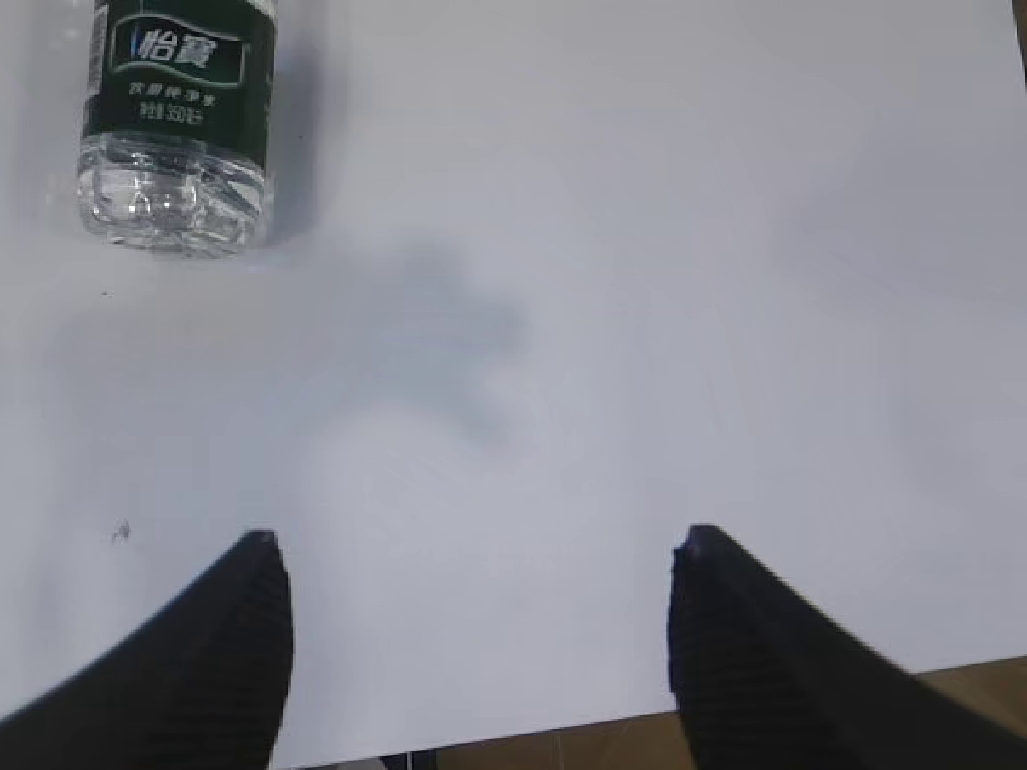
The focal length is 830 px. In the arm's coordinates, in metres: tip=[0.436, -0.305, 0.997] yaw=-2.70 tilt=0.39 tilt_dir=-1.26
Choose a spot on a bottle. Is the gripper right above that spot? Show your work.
Bottle: at (181, 68)
Where the gripper would land: (440, 417)
Gap right in the image: about -0.086 m
Gap up in the image: about 0.120 m
Image right, in the arm's axes = (cos(yaw), sin(yaw)) = (cos(-2.70), sin(-2.70)) = (-0.904, -0.427)
Image up, in the arm's axes = (-sin(yaw), cos(yaw)) = (0.427, -0.904)
Move = gap right * image right + gap up * image up = -0.086 * (-0.904, -0.427) + 0.120 * (0.427, -0.904) = (0.129, -0.072) m
Goal = tip + move = (0.436, -0.305) + (0.129, -0.072) = (0.565, -0.377) m
Distance to move = sqrt(0.129^2 + (-0.072)^2) = 0.148 m
Lined up (within 0.02 m)? 0.148 >= 0.02, so no
